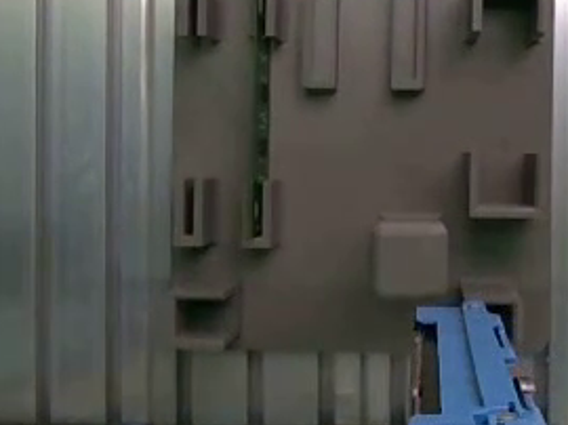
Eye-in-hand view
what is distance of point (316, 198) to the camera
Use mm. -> 454 mm
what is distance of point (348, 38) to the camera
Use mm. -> 443 mm
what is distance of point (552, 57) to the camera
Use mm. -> 433 mm
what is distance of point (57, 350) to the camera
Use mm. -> 496 mm
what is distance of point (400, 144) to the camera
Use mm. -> 444 mm
